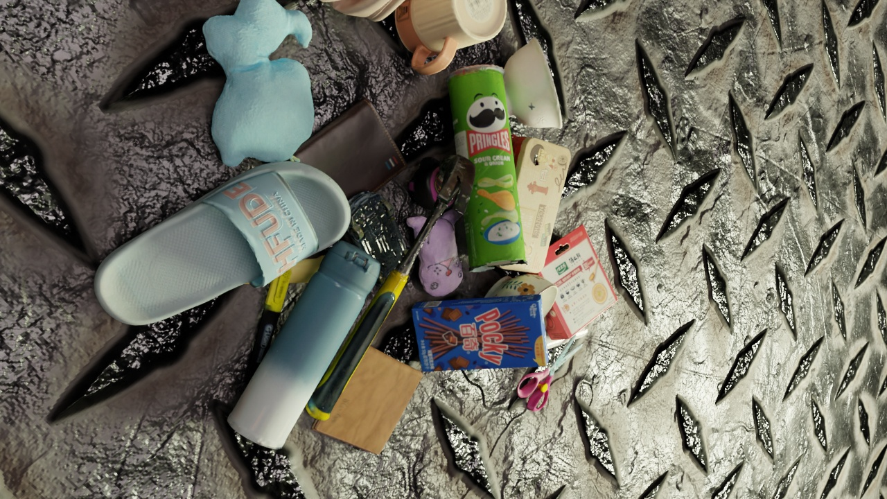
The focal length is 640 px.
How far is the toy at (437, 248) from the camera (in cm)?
78.2
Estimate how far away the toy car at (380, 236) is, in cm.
72.8
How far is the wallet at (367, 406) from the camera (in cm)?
75.6
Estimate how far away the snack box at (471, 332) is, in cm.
77.2
